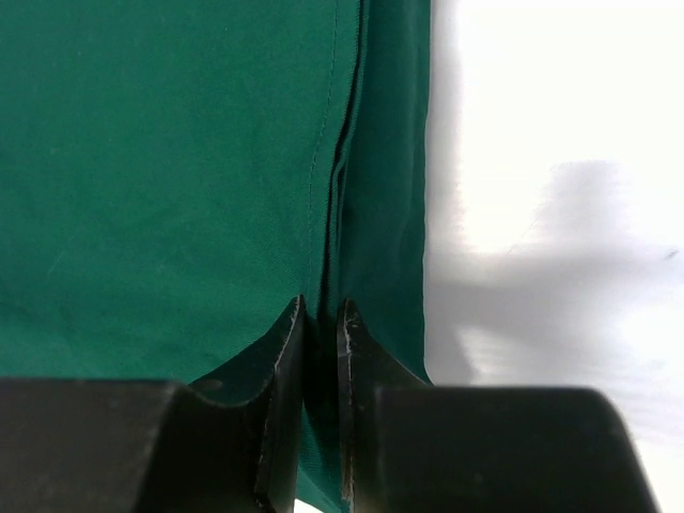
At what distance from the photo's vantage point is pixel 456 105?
179mm

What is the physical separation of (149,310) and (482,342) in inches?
6.11

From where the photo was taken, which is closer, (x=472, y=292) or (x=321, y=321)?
(x=321, y=321)

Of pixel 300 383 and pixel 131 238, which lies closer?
pixel 300 383

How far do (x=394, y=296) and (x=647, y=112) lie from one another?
113 mm

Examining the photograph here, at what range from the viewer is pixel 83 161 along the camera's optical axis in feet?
0.711

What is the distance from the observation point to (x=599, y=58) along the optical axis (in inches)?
6.09

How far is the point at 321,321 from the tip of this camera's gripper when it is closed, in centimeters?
2.4

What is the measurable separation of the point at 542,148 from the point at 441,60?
5.7cm

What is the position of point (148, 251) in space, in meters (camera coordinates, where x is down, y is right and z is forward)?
(-0.005, -0.092, 0.197)

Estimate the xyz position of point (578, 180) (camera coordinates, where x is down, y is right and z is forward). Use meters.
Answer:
(-0.032, 0.093, 0.163)

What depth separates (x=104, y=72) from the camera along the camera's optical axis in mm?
202

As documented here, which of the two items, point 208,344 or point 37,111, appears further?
point 37,111

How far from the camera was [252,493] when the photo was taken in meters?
0.066

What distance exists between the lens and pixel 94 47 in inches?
7.98

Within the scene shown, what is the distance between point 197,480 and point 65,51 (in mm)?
248

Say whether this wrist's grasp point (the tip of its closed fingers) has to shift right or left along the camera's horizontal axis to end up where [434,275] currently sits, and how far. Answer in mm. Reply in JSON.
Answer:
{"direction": "right", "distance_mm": 49}

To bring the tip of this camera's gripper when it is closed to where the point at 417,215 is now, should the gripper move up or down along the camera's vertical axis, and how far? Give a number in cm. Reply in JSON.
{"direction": "up", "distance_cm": 3.4}

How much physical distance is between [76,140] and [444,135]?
0.187 m

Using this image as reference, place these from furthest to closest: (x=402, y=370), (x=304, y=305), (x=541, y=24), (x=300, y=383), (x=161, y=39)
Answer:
1. (x=161, y=39)
2. (x=541, y=24)
3. (x=304, y=305)
4. (x=300, y=383)
5. (x=402, y=370)

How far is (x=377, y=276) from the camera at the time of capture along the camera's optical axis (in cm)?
13.7

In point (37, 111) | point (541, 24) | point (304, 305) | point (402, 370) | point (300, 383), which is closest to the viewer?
point (402, 370)

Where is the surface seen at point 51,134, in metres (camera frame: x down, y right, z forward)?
(-0.070, -0.158, 0.225)

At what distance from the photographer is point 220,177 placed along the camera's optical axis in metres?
0.178

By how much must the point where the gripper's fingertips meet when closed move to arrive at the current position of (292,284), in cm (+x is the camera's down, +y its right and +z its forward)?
(-0.8, -1.2, 0.8)

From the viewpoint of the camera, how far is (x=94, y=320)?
0.216 meters

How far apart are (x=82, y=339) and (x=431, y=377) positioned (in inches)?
7.18
